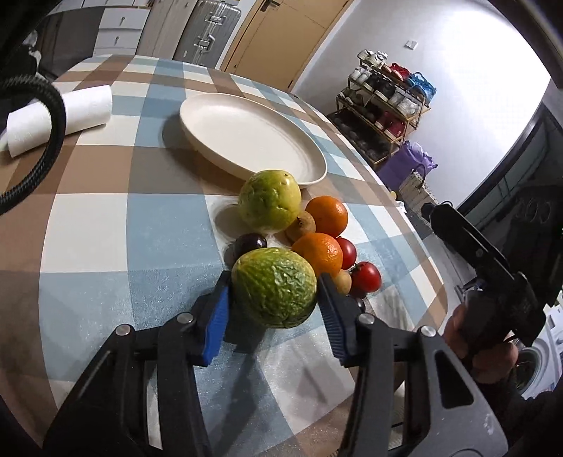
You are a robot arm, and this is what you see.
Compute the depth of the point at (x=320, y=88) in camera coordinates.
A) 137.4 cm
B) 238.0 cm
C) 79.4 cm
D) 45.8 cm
B)
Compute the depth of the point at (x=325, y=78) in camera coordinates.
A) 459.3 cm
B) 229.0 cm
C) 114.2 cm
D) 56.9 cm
B)
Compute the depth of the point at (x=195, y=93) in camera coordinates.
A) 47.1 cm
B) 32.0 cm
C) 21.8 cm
B)
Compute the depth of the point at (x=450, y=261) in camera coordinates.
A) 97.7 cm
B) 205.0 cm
B)
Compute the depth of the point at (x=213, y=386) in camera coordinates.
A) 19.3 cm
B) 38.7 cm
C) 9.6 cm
C)
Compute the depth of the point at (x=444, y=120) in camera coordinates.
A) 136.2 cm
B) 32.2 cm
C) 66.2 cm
A)
